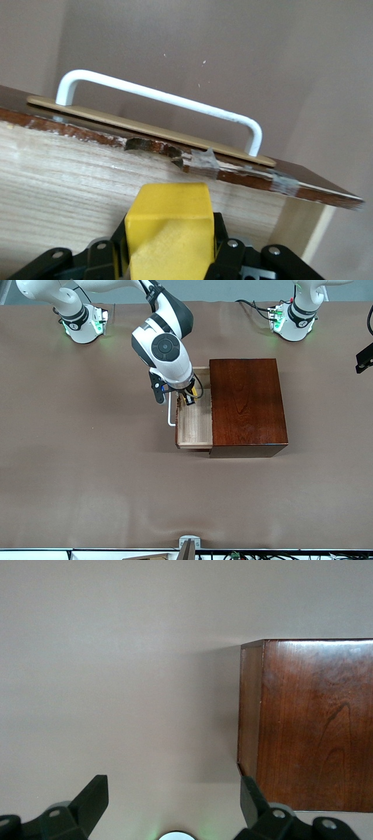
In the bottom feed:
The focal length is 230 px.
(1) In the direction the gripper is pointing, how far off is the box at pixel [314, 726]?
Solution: ~0.260 metres
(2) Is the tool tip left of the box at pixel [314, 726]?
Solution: Yes
